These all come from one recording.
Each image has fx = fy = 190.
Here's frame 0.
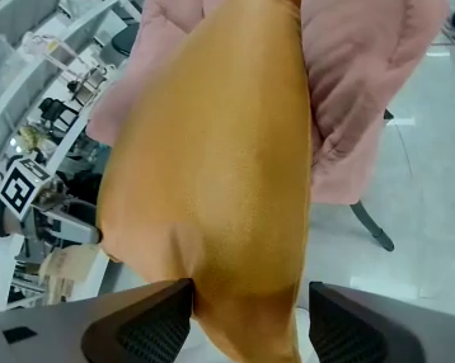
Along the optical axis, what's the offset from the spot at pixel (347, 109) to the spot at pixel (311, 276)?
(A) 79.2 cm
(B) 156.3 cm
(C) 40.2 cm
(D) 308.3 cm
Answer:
C
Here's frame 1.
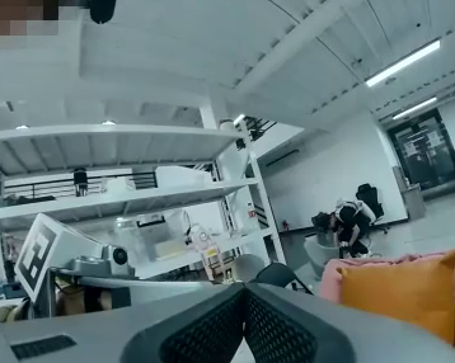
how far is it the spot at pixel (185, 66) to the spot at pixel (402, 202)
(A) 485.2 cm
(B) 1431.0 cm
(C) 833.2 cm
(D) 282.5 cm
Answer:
A
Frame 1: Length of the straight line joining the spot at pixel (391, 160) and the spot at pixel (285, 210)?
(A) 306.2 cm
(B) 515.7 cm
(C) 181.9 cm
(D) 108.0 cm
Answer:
A
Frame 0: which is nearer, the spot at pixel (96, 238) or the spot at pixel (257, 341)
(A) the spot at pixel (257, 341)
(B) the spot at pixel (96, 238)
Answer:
A
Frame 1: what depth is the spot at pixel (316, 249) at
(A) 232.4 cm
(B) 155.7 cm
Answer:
B
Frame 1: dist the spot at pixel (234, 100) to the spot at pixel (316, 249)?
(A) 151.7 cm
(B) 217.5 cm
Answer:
B
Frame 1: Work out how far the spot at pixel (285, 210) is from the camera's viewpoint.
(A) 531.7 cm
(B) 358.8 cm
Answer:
A
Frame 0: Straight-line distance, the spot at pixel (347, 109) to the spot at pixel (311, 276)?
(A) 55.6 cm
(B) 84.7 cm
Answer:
A
